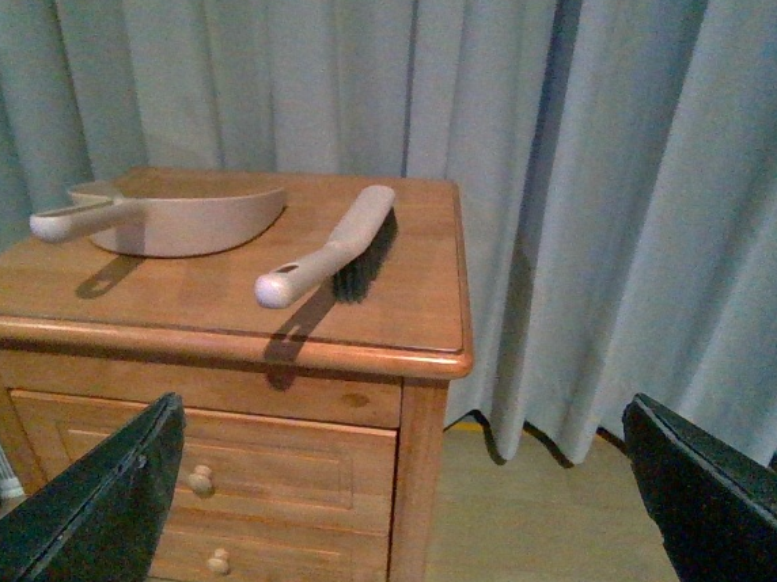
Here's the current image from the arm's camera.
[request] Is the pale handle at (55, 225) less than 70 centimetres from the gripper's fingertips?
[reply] Yes
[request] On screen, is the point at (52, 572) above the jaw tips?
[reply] No
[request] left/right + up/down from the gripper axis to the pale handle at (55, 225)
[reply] Left 22.6 centimetres and down 8.3 centimetres
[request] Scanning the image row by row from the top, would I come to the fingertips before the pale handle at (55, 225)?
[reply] No
